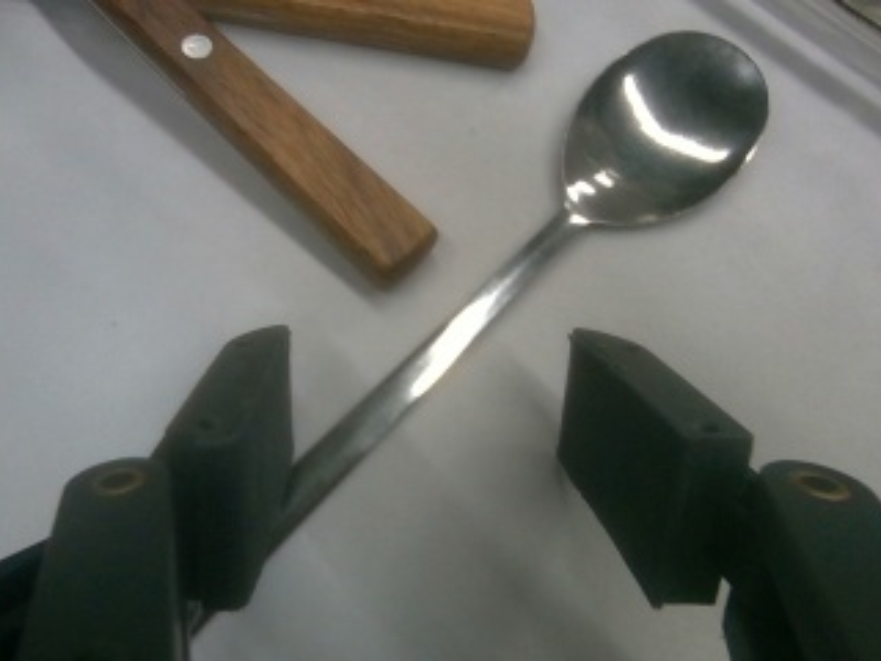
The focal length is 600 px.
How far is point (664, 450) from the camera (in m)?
0.07
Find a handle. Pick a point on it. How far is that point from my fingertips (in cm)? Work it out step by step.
Where the fingertips would meet: at (420, 365), depth ≈ 11.2 cm
Handle: at (364, 213), depth ≈ 11.4 cm
Ahead = object depth - fingertip depth = 11.4 - 11.2 = 0.2 cm
Right of the fingertips ≈ -1.0 cm
Down from the fingertips ≈ -2.9 cm
Straight-line distance = √(ahead² + right² + down²) = √(0.2² + (-1.0)² + (-2.9)²) = 3.1 cm
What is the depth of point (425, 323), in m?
0.12
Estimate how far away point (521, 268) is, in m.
0.12
